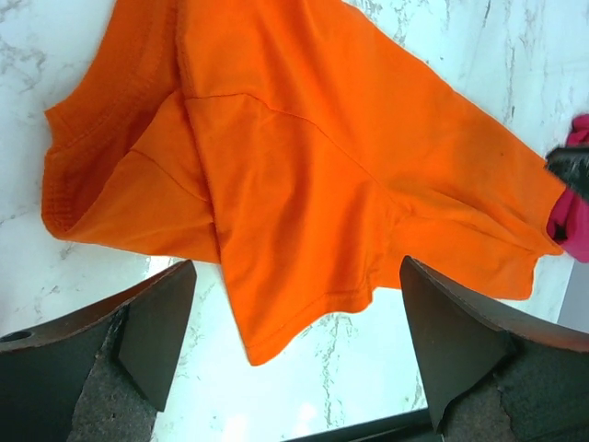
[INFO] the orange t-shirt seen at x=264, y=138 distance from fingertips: 106 mm
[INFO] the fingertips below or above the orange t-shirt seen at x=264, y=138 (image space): below
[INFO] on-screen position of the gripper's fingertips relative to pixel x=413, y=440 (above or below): above
